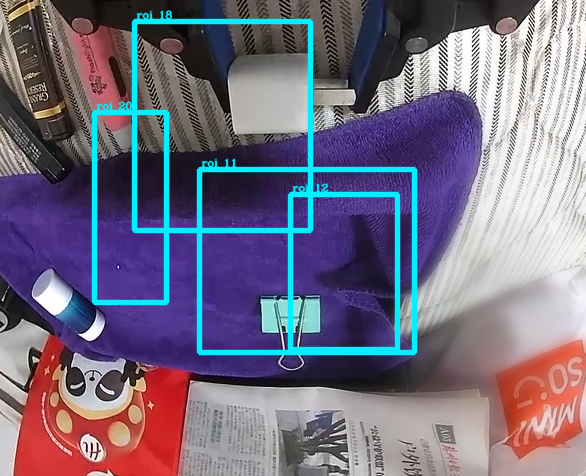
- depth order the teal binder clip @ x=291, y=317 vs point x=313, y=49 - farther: teal binder clip @ x=291, y=317
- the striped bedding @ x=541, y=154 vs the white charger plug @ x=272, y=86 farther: striped bedding
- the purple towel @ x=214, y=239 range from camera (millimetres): 174
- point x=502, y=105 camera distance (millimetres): 113
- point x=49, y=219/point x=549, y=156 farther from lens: point x=49, y=219
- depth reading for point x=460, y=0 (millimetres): 54
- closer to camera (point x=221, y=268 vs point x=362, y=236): point x=362, y=236
